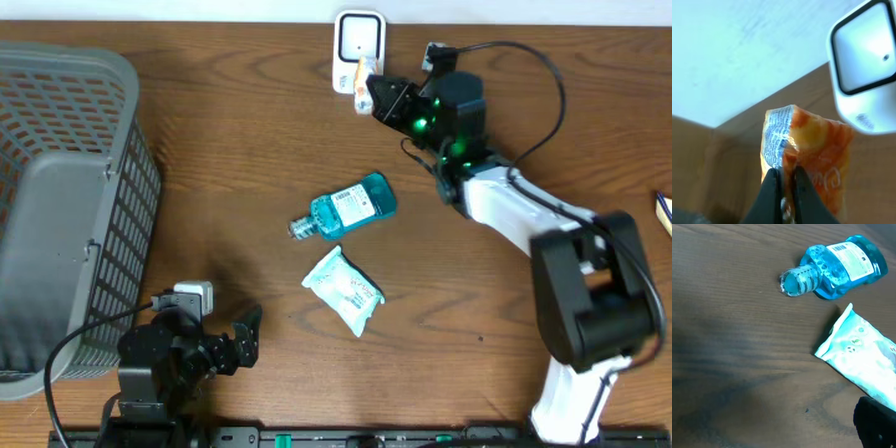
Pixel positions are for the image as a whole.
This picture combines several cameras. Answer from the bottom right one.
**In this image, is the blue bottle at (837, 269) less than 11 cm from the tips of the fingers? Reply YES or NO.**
NO

